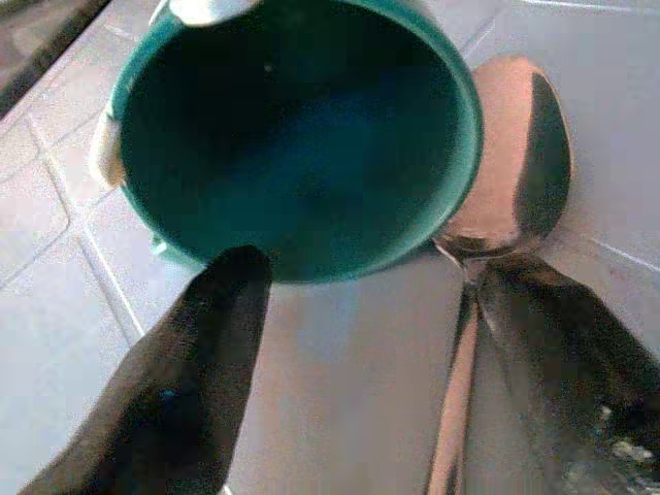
The metal spoon at column 514, row 187 sits 4.3 inches from the camera.
Looking through the camera, the point at column 113, row 252 is about 6.3 inches away.
In the real scene, the point at column 113, row 252 and the metal spoon at column 514, row 187 are separated by 5.6 inches, point to point.
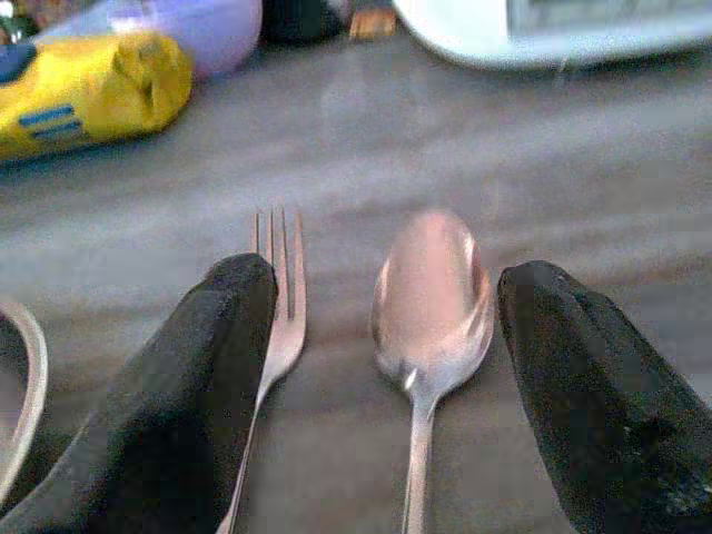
The polished spoon at column 427, row 318 sits 5.8 inches from the camera.
Looking through the camera, the point at column 587, row 172 is about 8.1 inches away.
In the real scene, the polished spoon at column 427, row 318 and the point at column 250, row 365 are separated by 3.1 inches, point to point.
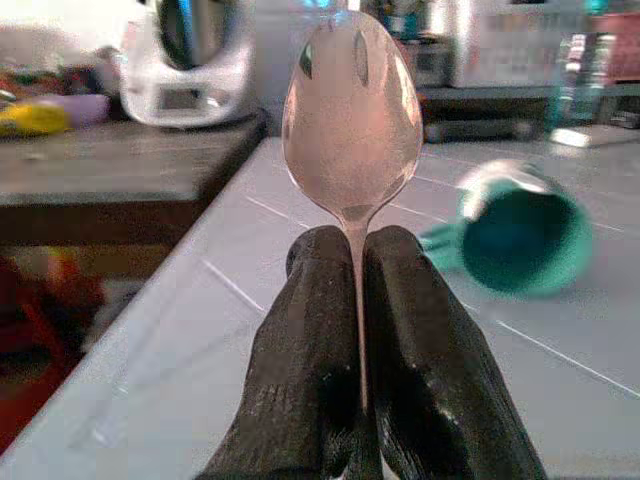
The glossy metal spoon at column 350, row 114 sits 4.7 inches from the camera.
Looking through the camera, the point at column 439, row 77 is about 31.8 inches away.
In the real scene, the point at column 29, row 69 and the glossy metal spoon at column 350, row 114 are separated by 47.2 inches, point to point.
